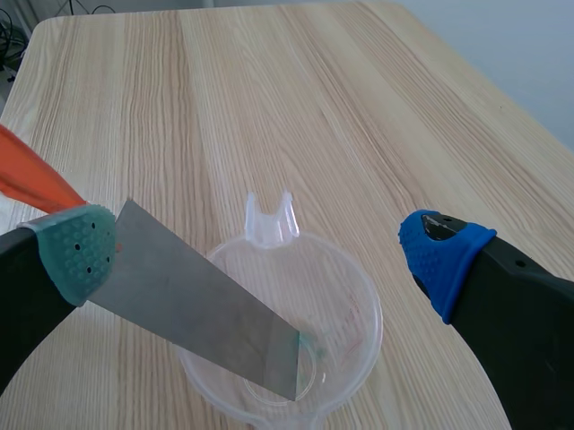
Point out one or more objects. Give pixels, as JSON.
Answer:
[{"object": "beaker", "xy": [337, 314]}, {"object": "grey metal plate", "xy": [197, 309]}]

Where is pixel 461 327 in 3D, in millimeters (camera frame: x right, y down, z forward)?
(44, 30, 91)

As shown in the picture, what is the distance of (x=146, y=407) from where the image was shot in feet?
0.691

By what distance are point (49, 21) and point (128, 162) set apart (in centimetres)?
34.9

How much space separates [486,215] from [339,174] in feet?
0.468

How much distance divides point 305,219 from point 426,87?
0.282m

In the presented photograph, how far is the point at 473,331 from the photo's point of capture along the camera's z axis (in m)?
0.086

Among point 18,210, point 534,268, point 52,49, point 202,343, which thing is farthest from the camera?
point 52,49

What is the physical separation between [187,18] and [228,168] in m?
0.341

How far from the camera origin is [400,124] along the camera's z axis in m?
0.405

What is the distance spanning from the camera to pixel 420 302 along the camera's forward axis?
0.872ft

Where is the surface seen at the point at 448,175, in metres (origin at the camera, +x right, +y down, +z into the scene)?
(0.159, -0.039, 0.357)

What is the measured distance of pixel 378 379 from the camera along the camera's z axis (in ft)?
0.748

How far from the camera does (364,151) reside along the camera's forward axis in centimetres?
37.0

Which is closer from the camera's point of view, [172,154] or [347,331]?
[347,331]

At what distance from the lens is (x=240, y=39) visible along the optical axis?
503mm

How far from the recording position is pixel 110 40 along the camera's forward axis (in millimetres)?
481

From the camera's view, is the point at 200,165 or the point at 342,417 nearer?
the point at 342,417
